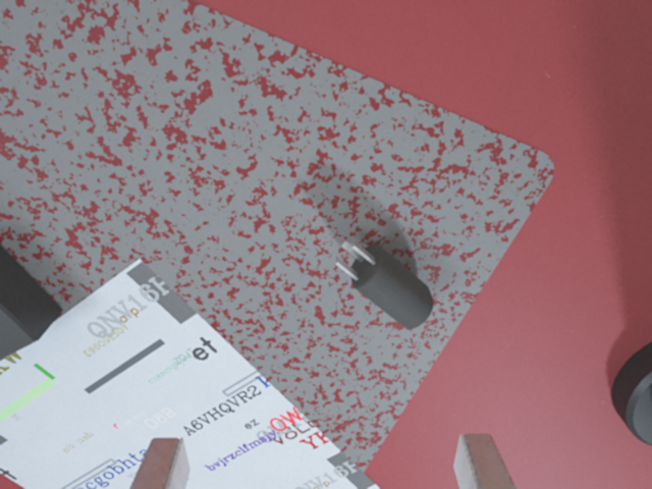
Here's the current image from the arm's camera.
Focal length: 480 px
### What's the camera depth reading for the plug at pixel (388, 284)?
245 mm

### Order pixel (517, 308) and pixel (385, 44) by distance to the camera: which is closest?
Pixel (385, 44)

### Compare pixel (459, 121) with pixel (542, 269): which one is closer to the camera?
Pixel (459, 121)

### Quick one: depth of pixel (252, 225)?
264 mm

